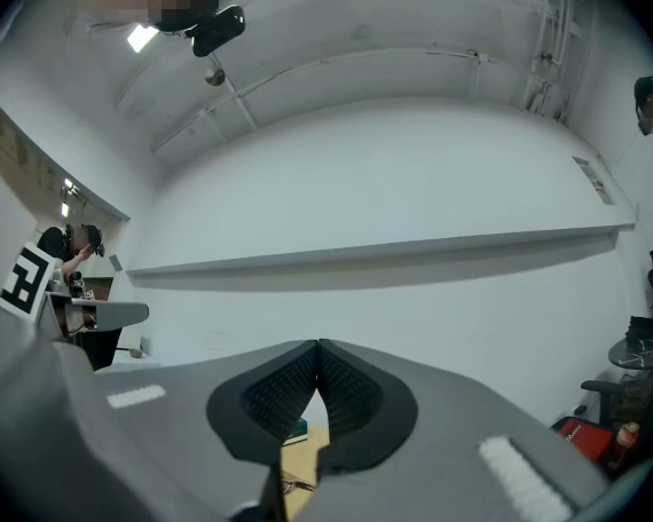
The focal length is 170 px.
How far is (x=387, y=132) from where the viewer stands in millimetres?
1026

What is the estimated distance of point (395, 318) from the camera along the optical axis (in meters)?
0.75

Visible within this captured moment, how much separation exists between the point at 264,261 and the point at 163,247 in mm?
1113

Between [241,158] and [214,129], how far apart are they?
79.6 centimetres

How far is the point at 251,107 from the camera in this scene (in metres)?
1.33

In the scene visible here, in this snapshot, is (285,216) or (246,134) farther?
(246,134)

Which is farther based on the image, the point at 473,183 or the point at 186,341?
the point at 186,341

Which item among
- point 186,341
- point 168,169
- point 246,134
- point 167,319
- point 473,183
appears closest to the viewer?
point 473,183

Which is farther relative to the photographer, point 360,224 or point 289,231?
point 289,231

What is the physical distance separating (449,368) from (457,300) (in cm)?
30.8

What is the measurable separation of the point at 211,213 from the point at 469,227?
1605mm

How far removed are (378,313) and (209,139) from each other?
2.56 m

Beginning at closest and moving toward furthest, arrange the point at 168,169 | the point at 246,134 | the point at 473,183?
the point at 473,183 → the point at 246,134 → the point at 168,169

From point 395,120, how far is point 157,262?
228.0 cm

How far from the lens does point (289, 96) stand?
1.27m

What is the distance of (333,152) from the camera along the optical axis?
105.0cm

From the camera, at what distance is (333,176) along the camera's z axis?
0.96m

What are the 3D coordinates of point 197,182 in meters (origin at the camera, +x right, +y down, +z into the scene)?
(-1.327, -0.807, 1.421)

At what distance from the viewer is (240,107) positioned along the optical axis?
1240 millimetres

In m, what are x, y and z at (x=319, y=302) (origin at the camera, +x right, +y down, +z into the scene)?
(-0.037, 0.212, 0.859)

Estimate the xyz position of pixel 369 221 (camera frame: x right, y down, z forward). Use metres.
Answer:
(0.202, -0.184, 0.786)

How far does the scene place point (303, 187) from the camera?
98.1 cm

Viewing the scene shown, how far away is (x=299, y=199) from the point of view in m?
0.94
